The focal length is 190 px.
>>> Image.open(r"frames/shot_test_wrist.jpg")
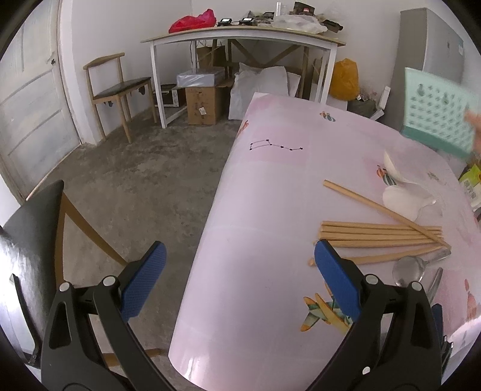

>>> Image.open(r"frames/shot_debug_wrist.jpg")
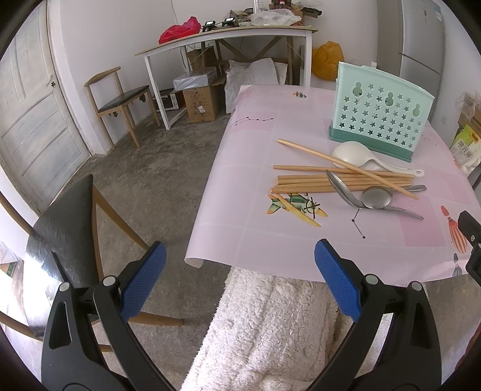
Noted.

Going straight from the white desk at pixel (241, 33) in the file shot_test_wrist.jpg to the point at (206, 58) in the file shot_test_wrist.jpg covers 36.0 inches.
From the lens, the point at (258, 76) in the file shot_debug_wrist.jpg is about 51.2 inches away.
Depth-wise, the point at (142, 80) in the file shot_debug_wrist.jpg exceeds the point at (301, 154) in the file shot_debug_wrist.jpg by 46.4 inches.
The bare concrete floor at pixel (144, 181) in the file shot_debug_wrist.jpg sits 38.9 inches from the camera.
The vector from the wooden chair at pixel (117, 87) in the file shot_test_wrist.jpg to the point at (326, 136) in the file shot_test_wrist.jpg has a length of 54.4 inches.
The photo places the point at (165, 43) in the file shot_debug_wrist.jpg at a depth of 31.9 inches.
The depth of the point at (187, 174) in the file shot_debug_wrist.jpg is 38.7 inches.
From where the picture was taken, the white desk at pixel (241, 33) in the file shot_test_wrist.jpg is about 26.5 inches away.
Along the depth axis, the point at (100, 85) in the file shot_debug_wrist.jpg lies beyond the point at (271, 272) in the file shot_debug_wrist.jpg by 33.9 inches.
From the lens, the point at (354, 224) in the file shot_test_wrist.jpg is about 6.6 inches away.
